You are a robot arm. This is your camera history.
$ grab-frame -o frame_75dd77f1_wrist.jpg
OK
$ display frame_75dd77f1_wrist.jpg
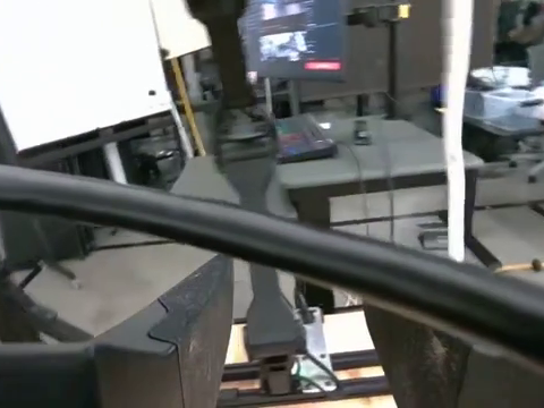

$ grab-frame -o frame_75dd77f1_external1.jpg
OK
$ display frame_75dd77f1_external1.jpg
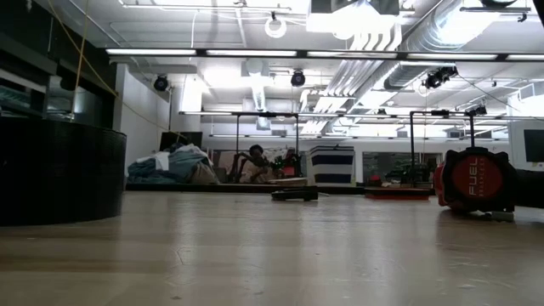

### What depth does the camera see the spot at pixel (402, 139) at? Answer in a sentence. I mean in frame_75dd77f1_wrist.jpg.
The spot at pixel (402, 139) lies at roughly 1.02m from the camera.

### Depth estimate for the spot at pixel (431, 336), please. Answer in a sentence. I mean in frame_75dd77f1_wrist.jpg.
In camera coordinates, the spot at pixel (431, 336) has a depth of 0.07m.

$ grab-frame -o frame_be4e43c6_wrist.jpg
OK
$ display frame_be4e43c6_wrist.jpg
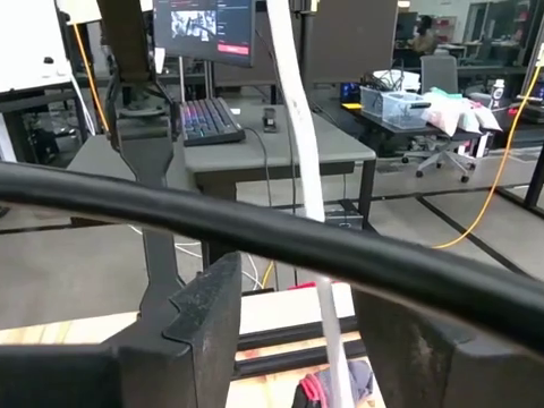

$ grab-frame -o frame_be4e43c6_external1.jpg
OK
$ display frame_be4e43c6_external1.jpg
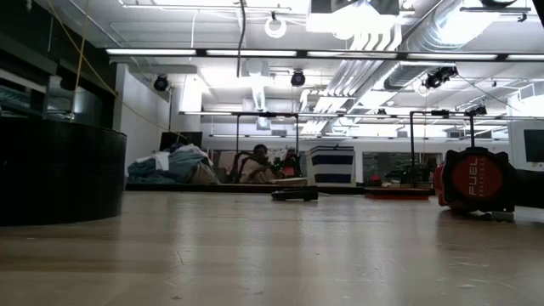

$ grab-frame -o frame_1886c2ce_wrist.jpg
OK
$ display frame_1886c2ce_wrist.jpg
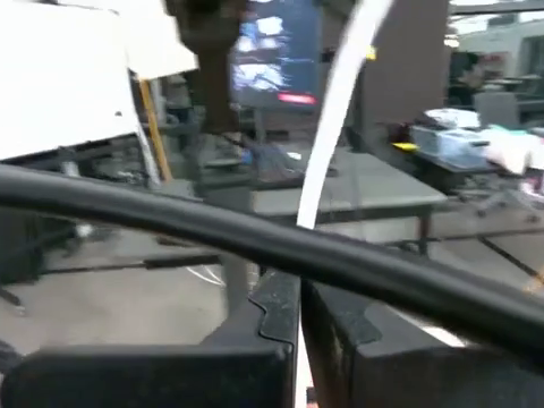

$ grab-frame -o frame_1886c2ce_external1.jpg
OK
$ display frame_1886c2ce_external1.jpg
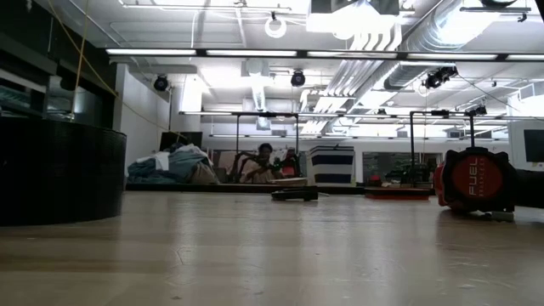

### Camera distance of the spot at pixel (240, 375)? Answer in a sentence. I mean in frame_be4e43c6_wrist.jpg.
The range from the camera to the spot at pixel (240, 375) is 0.56m.

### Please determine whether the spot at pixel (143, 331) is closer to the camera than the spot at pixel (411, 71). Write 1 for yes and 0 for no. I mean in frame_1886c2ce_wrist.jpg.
1

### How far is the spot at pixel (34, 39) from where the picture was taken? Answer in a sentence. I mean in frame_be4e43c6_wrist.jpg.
Looking through the camera, the spot at pixel (34, 39) is about 2.36m away.

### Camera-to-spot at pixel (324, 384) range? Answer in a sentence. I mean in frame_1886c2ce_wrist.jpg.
The range from the camera to the spot at pixel (324, 384) is 0.08m.

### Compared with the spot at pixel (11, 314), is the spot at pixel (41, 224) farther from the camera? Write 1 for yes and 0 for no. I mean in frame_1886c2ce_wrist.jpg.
1

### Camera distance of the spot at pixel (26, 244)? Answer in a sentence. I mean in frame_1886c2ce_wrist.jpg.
Looking through the camera, the spot at pixel (26, 244) is about 2.38m away.

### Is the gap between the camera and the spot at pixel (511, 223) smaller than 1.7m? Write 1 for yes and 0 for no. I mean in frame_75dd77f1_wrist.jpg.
0

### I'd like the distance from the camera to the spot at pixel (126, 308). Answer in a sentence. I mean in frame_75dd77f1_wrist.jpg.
Looking through the camera, the spot at pixel (126, 308) is about 2.02m away.

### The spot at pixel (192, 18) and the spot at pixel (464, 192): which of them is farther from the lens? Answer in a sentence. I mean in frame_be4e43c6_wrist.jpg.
Comparing the spot at pixel (464, 192) and the spot at pixel (192, 18), the more distant object is the spot at pixel (464, 192).

